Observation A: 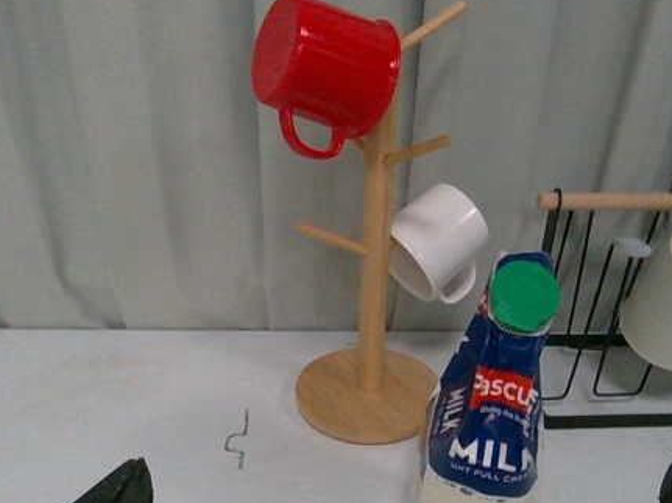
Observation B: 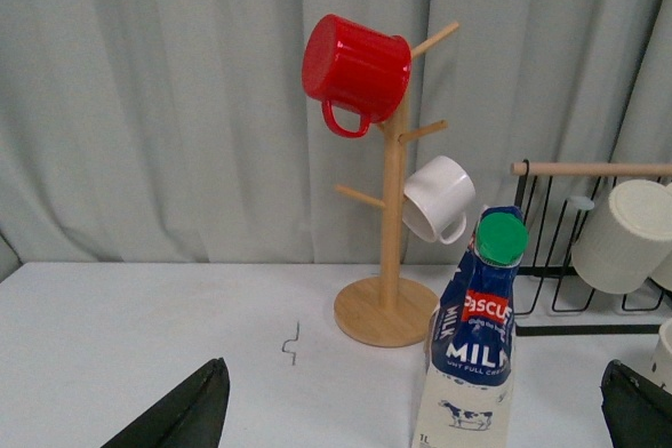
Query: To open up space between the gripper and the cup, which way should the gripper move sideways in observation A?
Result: left
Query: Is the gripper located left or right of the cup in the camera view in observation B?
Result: left
